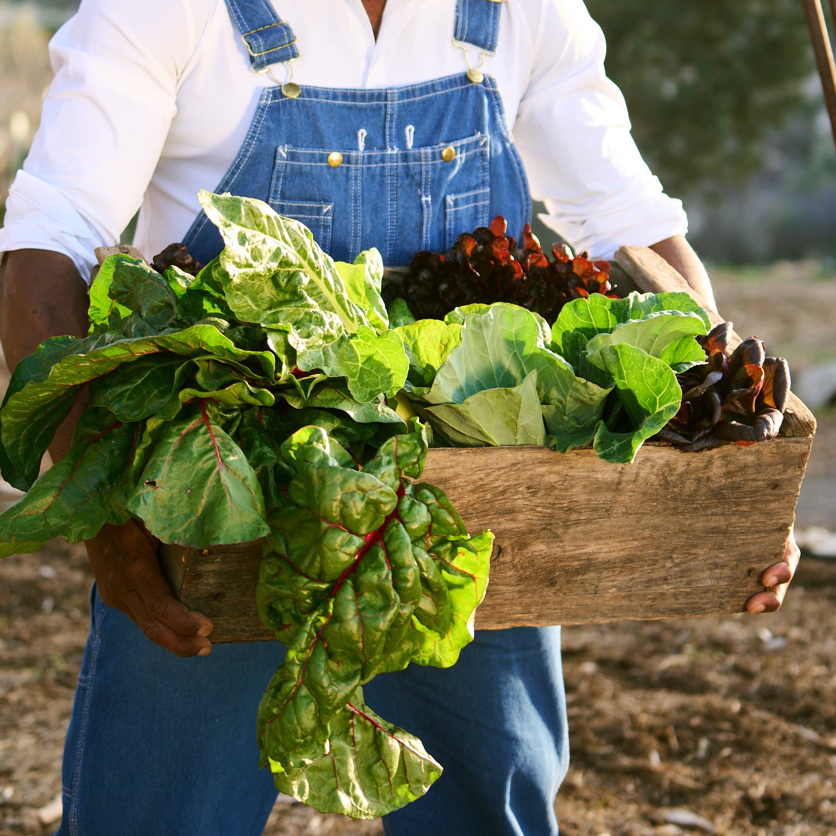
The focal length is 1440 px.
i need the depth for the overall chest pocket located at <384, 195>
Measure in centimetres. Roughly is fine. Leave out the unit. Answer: 141
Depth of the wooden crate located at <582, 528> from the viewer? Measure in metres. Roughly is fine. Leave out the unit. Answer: 1.18
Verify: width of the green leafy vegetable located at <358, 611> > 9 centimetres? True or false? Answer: True
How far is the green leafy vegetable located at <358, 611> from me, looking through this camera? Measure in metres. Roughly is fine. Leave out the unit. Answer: 1.04
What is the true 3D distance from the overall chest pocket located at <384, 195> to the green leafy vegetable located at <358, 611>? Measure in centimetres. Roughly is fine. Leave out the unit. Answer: 51
